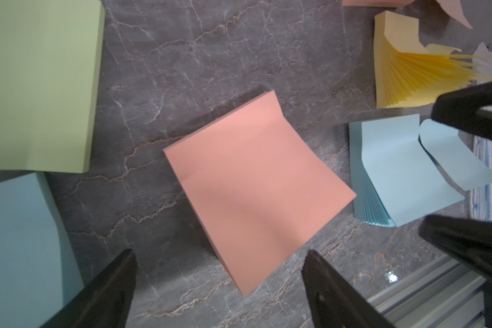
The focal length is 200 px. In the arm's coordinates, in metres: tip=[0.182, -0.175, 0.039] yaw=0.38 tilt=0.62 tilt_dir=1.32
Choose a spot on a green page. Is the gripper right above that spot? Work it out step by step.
Green page: pixel (11, 35)
Going straight down, the gripper lands at: (197, 235)
Gap right in the picture ≈ -0.083 m
Gap up in the picture ≈ 0.092 m
Picture right, in the arm's axes = (cos(yaw), sin(yaw)) = (cos(0.38), sin(0.38)) = (0.929, 0.371)
Picture up, in the arm's axes = (-sin(yaw), cos(yaw)) = (-0.371, 0.929)
Move = gap right * picture right + gap up * picture up = -0.083 * (0.929, 0.371) + 0.092 * (-0.371, 0.929) = (-0.111, 0.055) m
New position = tip + move = (0.182, -0.175) + (-0.111, 0.055) = (0.071, -0.120) m
Distance to move = sqrt((-0.111)^2 + 0.055^2) = 0.124 m
Lined up (within 0.02 m)? 0.124 >= 0.02, so no
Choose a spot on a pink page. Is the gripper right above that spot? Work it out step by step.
Pink page: pixel (264, 193)
Going straight down, the gripper lands at: (197, 235)
Gap right in the picture ≈ 0.029 m
Gap up in the picture ≈ 0.026 m
Picture right, in the arm's axes = (cos(yaw), sin(yaw)) = (cos(0.38), sin(0.38)) = (0.929, 0.371)
Picture up, in the arm's axes = (-sin(yaw), cos(yaw)) = (-0.371, 0.929)
Move = gap right * picture right + gap up * picture up = 0.029 * (0.929, 0.371) + 0.026 * (-0.371, 0.929) = (0.017, 0.035) m
New position = tip + move = (0.182, -0.175) + (0.017, 0.035) = (0.199, -0.140) m
Distance to move = sqrt(0.017^2 + 0.035^2) = 0.039 m
Lined up (within 0.02 m)? 0.039 >= 0.02, so no
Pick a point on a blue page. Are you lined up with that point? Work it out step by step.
Blue page: pixel (415, 191)
Going straight down, the gripper lands at: (197, 235)
Gap right in the picture ≈ 0.167 m
Gap up in the picture ≈ 0.017 m
Picture right, in the arm's axes = (cos(yaw), sin(yaw)) = (cos(0.38), sin(0.38)) = (0.929, 0.371)
Picture up, in the arm's axes = (-sin(yaw), cos(yaw)) = (-0.371, 0.929)
Move = gap right * picture right + gap up * picture up = 0.167 * (0.929, 0.371) + 0.017 * (-0.371, 0.929) = (0.149, 0.078) m
New position = tip + move = (0.182, -0.175) + (0.149, 0.078) = (0.331, -0.097) m
Distance to move = sqrt(0.149^2 + 0.078^2) = 0.168 m
Lined up (within 0.02 m)? 0.168 >= 0.02, so no
